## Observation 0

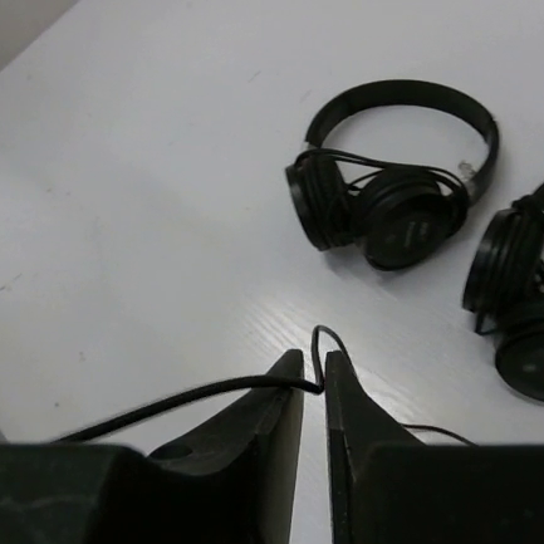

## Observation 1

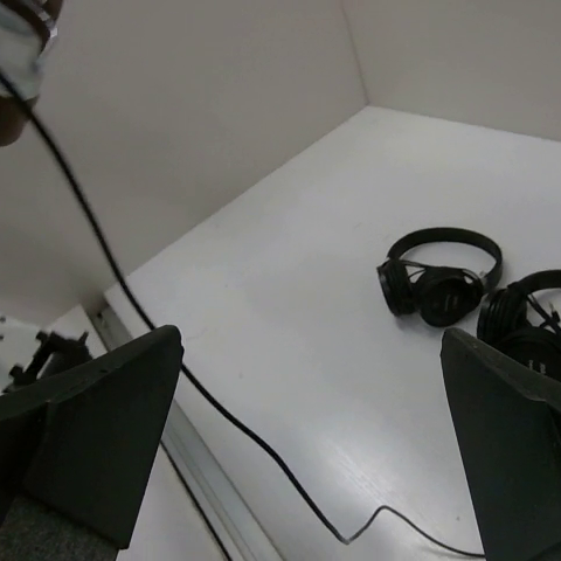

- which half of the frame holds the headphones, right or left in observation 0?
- Right.
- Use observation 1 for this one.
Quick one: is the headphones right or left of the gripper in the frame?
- Right.
